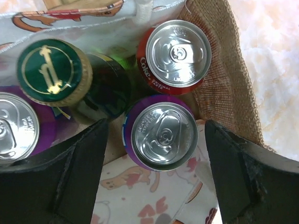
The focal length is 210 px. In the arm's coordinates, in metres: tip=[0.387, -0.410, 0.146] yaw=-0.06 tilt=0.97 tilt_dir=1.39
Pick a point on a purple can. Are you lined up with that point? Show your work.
Purple can: at (162, 136)
Going straight down, the gripper lands at: (155, 124)
Gap right in the picture ≈ 0.006 m
Gap up in the picture ≈ -0.010 m
Picture right, in the arm's axes = (cos(yaw), sin(yaw)) = (cos(-0.06), sin(-0.06)) = (0.998, -0.060)
Picture up, in the arm's axes = (-sin(yaw), cos(yaw)) = (0.060, 0.998)
Move = gap right * picture right + gap up * picture up = 0.006 * (0.998, -0.060) + (-0.010) * (0.060, 0.998) = (0.005, -0.010) m
Goal = tip + move = (0.387, -0.410) + (0.005, -0.010) = (0.392, -0.420) m
Distance to move = sqrt(0.005^2 + (-0.010)^2) = 0.011 m
Lined up (within 0.02 m)? 0.011 < 0.02, so yes
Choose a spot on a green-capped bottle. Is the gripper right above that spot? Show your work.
Green-capped bottle: at (54, 72)
Going straight down, the gripper lands at: (155, 124)
Gap right in the picture ≈ -0.049 m
Gap up in the picture ≈ 0.023 m
Picture right, in the arm's axes = (cos(yaw), sin(yaw)) = (cos(-0.06), sin(-0.06)) = (0.998, -0.060)
Picture up, in the arm's axes = (-sin(yaw), cos(yaw)) = (0.060, 0.998)
Move = gap right * picture right + gap up * picture up = -0.049 * (0.998, -0.060) + 0.023 * (0.060, 0.998) = (-0.048, 0.026) m
Goal = tip + move = (0.387, -0.410) + (-0.048, 0.026) = (0.339, -0.384) m
Distance to move = sqrt((-0.048)^2 + 0.026^2) = 0.055 m
Lined up (within 0.02 m)? 0.055 >= 0.02, so no
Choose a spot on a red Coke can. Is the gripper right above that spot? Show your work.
Red Coke can: at (177, 55)
Going straight down, the gripper lands at: (155, 124)
Gap right in the picture ≈ 0.018 m
Gap up in the picture ≈ 0.054 m
Picture right, in the arm's axes = (cos(yaw), sin(yaw)) = (cos(-0.06), sin(-0.06)) = (0.998, -0.060)
Picture up, in the arm's axes = (-sin(yaw), cos(yaw)) = (0.060, 0.998)
Move = gap right * picture right + gap up * picture up = 0.018 * (0.998, -0.060) + 0.054 * (0.060, 0.998) = (0.021, 0.053) m
Goal = tip + move = (0.387, -0.410) + (0.021, 0.053) = (0.408, -0.357) m
Distance to move = sqrt(0.021^2 + 0.053^2) = 0.057 m
Lined up (within 0.02 m)? 0.057 >= 0.02, so no
